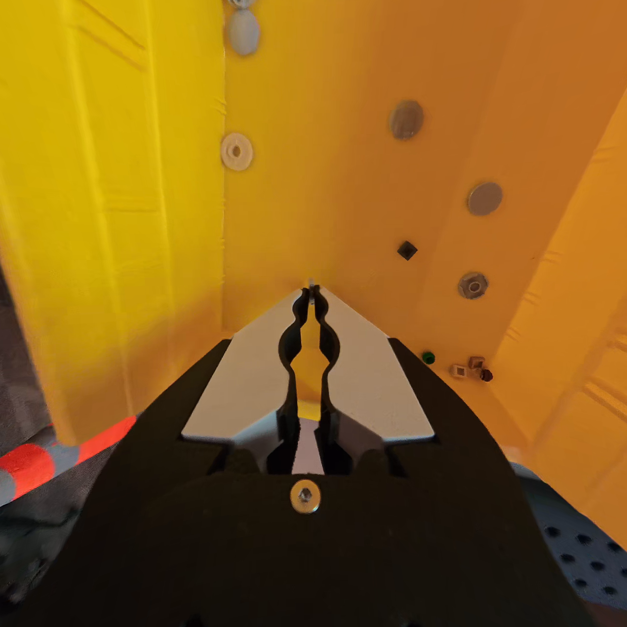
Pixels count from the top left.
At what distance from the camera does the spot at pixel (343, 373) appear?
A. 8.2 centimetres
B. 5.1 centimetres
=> A.
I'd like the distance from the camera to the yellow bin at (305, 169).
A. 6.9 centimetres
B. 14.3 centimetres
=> B.
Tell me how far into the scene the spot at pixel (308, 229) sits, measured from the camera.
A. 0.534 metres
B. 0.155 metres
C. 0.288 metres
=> B.
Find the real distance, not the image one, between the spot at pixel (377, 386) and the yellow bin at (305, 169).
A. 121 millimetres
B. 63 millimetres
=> A.
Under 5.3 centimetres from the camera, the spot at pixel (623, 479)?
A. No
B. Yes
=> A.
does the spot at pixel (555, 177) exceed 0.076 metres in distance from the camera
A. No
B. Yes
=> B.
